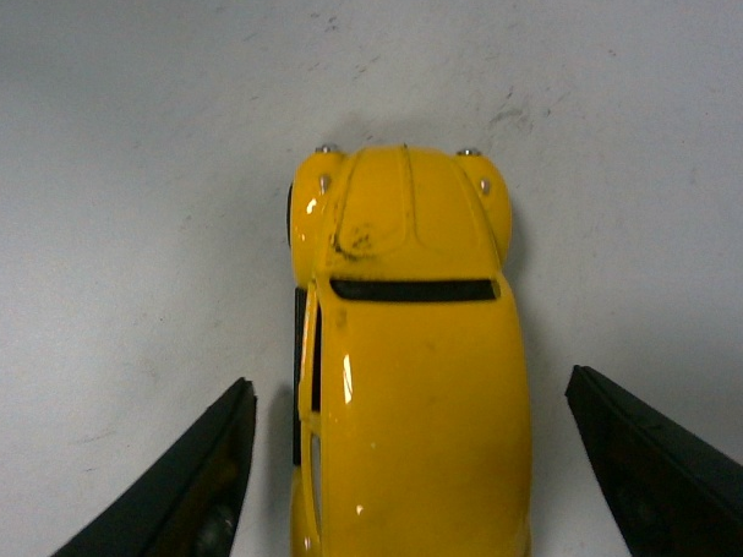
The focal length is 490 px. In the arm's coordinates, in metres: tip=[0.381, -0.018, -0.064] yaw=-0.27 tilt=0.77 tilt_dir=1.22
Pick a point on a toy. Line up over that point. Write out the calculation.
Toy: pixel (406, 380)
Where the gripper would land: (390, 383)
Gap right in the image ≈ 0.000 m
Gap up in the image ≈ 0.000 m
Image right, in the arm's axes = (cos(yaw), sin(yaw)) = (cos(-0.27), sin(-0.27)) = (0.964, -0.267)
Image up, in the arm's axes = (-sin(yaw), cos(yaw)) = (0.267, 0.964)
Move = gap right × image right + gap up × image up = 0.000 × (0.964, -0.267) + 0.000 × (0.267, 0.964) = (0.000, 0.000) m
Target = tip + move = (0.381, -0.018) + (0.000, 0.000) = (0.381, -0.018) m
Distance to move = √(0.000² + 0.000²) = 0.000 m
Lined up before moving (within 0.02 m)? 0.000 < 0.02, so yes
